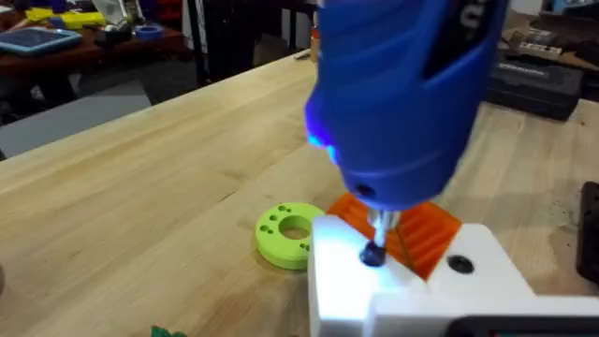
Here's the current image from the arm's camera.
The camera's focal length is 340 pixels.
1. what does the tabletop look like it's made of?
light-coloured wood
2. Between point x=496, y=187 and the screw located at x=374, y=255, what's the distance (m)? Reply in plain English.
From point x=496, y=187 to the screw located at x=374, y=255 it is 0.435 m.
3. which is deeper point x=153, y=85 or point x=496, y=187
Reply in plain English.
Between point x=153, y=85 and point x=496, y=187, the more distant from the lens is point x=153, y=85.
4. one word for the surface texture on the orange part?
ridged
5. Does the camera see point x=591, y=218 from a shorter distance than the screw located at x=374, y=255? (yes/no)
No.
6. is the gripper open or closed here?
can't tell, no jaws clearly visible
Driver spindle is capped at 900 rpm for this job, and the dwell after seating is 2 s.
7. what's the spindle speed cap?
The spindle is capped at 900 rpm.
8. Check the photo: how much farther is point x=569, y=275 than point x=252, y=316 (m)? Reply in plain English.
Relative to the camera, point x=569, y=275 is deeper than point x=252, y=316 by 0.046 m.
